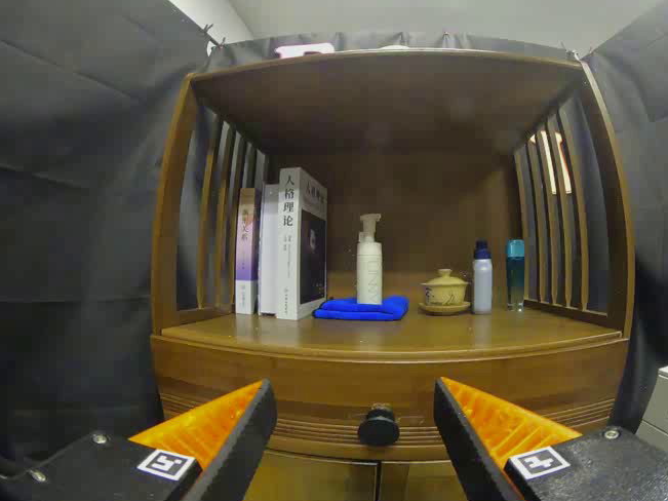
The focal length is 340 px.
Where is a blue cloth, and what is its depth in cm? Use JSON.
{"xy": [341, 307], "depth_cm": 51.6}
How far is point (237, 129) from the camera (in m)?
0.540
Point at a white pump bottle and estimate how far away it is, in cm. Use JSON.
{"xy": [368, 247], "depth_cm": 56.6}
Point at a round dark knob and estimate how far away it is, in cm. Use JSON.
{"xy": [378, 430], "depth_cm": 24.3}
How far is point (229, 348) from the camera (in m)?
0.322
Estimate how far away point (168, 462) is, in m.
0.062
